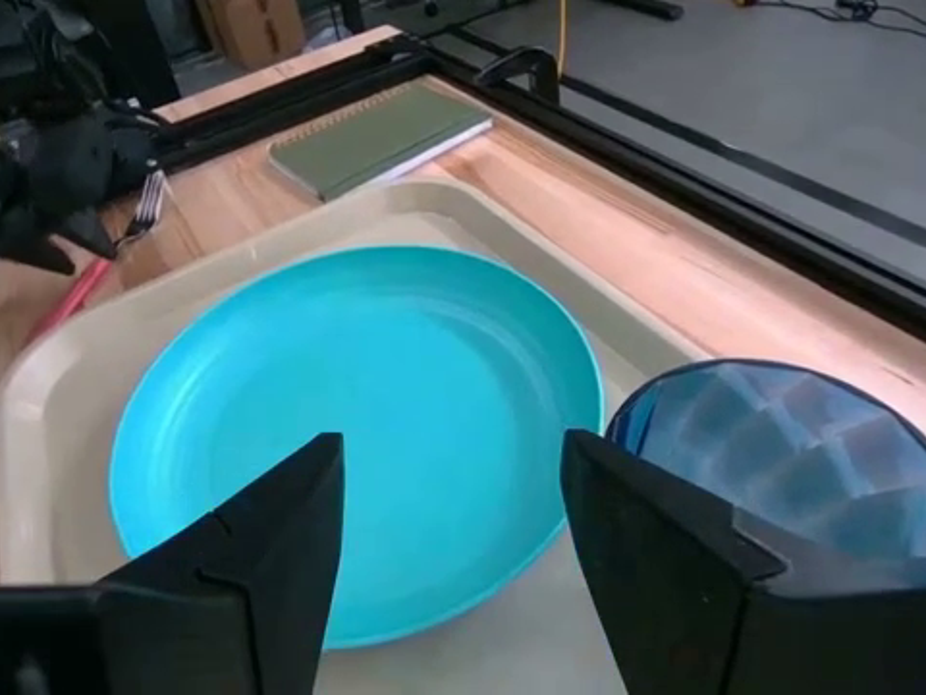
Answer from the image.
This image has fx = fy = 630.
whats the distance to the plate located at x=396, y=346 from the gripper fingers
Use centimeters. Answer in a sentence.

The Euclidean distance from the gripper fingertips to the plate is 27.7cm.

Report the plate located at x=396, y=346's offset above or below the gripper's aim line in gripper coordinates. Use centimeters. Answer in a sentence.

The up/down offset of the plate located at x=396, y=346 from the tool axis, in the gripper frame, is 7.7cm down.

